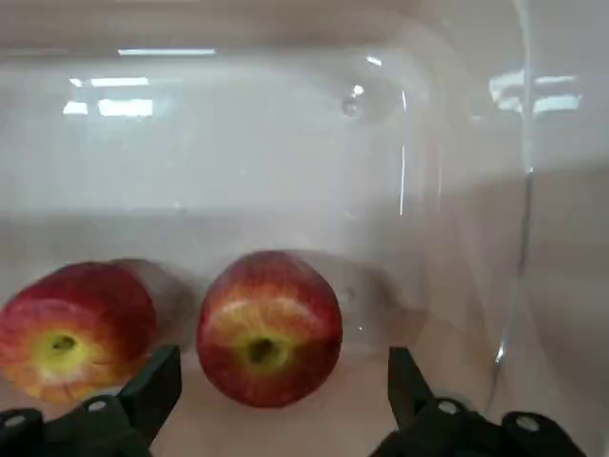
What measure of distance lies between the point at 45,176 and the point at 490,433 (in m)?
0.251

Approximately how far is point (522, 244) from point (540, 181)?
0.043 metres

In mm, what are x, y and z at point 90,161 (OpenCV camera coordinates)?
(-127, -43, 215)

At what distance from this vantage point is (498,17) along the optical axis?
14.7cm

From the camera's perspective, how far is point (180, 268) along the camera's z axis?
23.1 cm

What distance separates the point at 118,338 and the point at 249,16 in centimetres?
18.2

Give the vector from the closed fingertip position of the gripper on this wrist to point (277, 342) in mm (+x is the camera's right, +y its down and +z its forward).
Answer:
(-5, 0, 17)

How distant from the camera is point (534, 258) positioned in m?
0.180

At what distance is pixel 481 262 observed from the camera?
0.766ft

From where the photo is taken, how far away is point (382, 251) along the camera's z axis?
231mm

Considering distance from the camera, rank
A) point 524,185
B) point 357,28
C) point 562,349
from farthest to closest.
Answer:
point 524,185 → point 357,28 → point 562,349

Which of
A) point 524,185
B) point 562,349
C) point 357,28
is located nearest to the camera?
point 562,349

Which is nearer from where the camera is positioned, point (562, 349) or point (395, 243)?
point (562, 349)

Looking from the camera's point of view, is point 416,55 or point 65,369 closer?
point 65,369

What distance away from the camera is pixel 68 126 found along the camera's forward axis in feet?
0.692

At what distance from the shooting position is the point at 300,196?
22.3cm

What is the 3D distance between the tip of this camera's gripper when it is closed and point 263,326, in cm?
1.9

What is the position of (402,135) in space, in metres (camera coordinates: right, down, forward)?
(0.057, -0.057, 0.216)

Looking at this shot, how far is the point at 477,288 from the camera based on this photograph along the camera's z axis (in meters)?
0.237

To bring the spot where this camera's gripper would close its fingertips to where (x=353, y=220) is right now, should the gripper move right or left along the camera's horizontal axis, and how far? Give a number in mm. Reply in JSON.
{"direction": "right", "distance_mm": 37}

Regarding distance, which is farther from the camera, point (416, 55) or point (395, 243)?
point (395, 243)

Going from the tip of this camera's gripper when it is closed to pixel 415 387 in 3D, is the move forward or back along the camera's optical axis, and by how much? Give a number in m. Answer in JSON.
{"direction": "back", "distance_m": 0.047}

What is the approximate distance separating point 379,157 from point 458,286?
0.320 feet

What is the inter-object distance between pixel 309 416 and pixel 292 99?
0.180 m

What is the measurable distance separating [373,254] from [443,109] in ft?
0.312

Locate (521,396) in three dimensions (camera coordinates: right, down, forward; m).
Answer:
(0.101, 0.077, 0.172)

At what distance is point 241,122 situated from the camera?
0.213m
